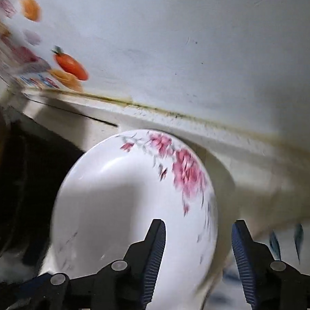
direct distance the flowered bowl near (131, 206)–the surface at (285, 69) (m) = 0.210
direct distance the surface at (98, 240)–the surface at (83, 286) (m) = 0.186
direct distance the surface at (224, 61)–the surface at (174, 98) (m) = 0.081
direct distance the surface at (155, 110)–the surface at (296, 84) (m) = 0.161
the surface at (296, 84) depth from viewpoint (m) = 0.091
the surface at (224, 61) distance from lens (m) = 0.111
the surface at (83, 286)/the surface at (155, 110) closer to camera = surface at (83, 286)
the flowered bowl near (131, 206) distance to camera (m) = 0.242
